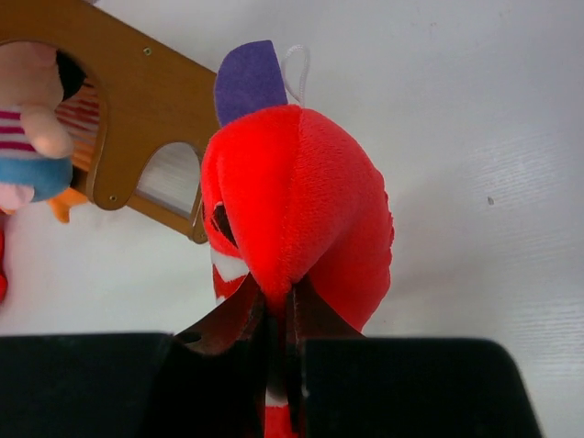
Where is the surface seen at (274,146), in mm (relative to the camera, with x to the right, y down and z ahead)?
(-6, -25, 126)

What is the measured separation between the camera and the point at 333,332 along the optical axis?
7.7 centimetres

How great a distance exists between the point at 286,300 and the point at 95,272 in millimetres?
558

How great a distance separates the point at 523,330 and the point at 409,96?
0.763 ft

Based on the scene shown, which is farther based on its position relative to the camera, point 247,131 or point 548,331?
point 548,331

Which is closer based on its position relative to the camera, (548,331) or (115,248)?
(548,331)

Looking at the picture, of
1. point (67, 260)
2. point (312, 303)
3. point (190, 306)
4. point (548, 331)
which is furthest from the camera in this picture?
point (67, 260)

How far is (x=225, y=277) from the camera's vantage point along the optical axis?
0.514ft

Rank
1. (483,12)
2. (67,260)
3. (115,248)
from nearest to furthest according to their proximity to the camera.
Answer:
(483,12) → (115,248) → (67,260)

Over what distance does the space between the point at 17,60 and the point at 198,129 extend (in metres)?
0.152

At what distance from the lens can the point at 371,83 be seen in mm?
366

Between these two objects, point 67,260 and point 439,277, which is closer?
point 439,277

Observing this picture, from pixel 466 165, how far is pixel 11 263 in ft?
2.563

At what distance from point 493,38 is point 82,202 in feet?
1.679

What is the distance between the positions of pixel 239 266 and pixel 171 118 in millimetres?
238

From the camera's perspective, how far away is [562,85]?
0.293 meters

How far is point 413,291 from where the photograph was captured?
0.346m

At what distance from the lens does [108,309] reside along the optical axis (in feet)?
1.801

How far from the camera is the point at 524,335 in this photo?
305mm

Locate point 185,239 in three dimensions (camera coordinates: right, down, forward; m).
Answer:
(-0.139, 0.027, 0.478)

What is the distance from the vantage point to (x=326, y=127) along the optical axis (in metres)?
0.136

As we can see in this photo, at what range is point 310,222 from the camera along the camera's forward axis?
117mm

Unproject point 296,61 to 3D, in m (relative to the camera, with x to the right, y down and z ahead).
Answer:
(0.005, -0.175, 0.402)
